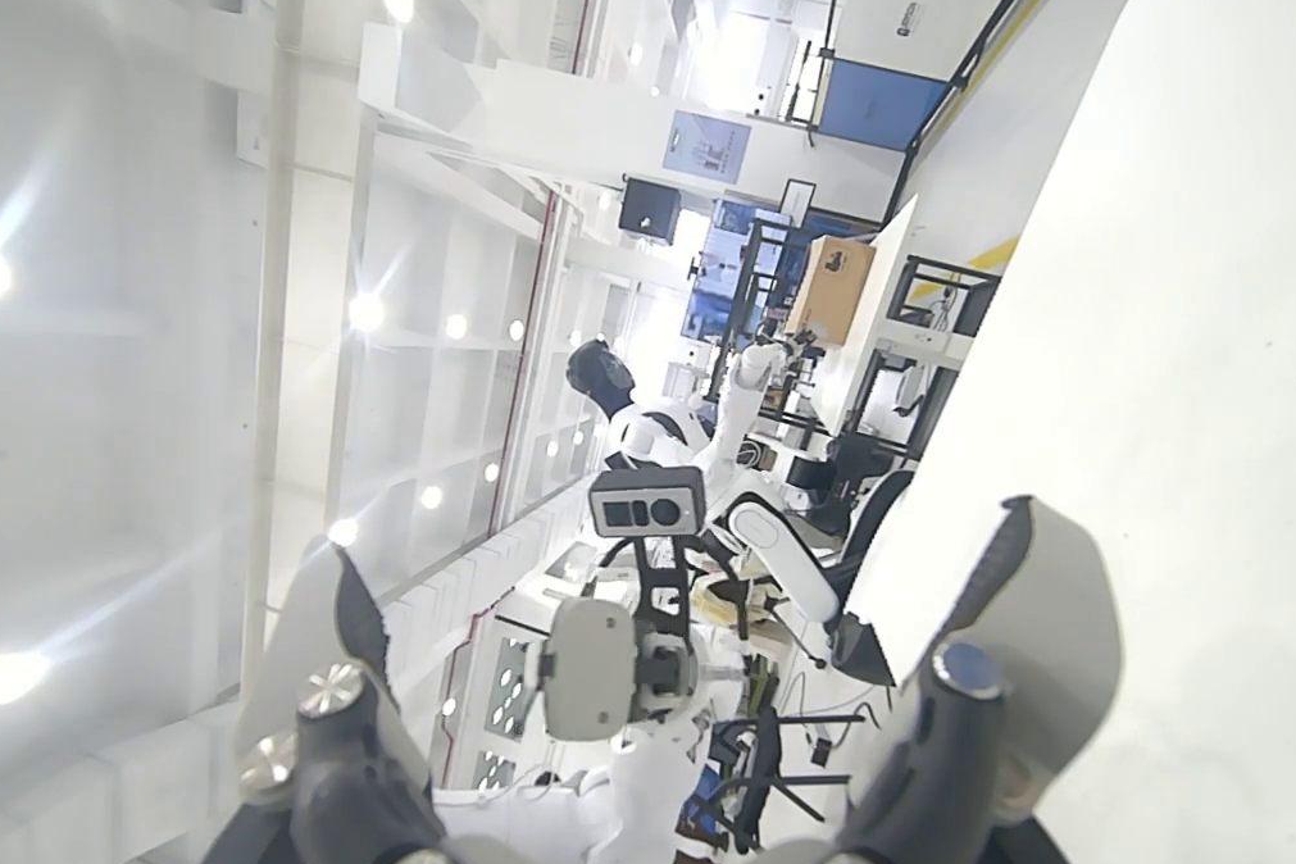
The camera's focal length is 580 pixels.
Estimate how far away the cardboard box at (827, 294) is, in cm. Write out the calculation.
True span ≈ 26.9 cm
Edge pixels: (815, 335), (845, 240)
Span in the image = √((845 - 815)² + (335 - 240)²) = 100 px
Depth = focal length · true span / span in the image = 580 · 26.9 / 100 = 156.0 cm
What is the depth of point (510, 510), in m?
6.510
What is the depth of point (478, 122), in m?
4.833
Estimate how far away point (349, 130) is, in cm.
363.8
